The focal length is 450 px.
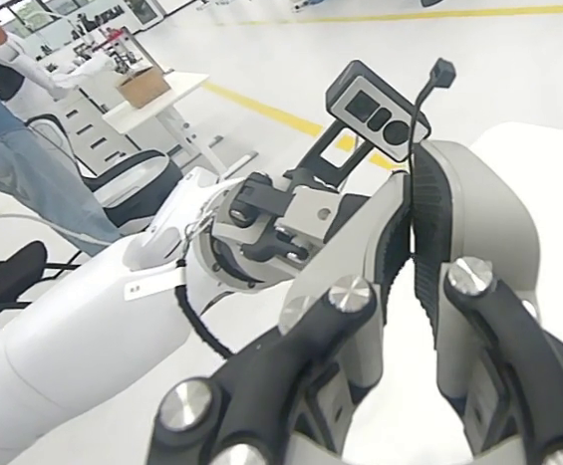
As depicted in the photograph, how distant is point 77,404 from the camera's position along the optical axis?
37.9cm

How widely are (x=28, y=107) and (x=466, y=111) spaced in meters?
2.354

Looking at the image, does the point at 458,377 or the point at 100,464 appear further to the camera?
the point at 100,464

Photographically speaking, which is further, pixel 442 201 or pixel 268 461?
pixel 442 201

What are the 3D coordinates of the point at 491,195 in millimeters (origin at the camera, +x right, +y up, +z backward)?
(48, 8, -94)

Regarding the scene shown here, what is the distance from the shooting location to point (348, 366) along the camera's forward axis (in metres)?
0.087

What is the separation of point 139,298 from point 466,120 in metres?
1.975

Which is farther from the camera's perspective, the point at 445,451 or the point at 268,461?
the point at 445,451

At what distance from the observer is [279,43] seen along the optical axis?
15.755 ft

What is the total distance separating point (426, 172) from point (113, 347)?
298mm

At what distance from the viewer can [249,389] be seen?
0.255 feet

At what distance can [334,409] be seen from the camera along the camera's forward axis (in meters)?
0.088

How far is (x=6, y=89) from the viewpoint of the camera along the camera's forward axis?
2695mm

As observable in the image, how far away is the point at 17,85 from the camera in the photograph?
2.728 meters

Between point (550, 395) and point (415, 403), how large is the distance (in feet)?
1.605

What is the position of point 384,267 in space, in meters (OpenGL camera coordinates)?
(0.024, -0.007, -0.099)

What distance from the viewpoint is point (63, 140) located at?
289.9 cm
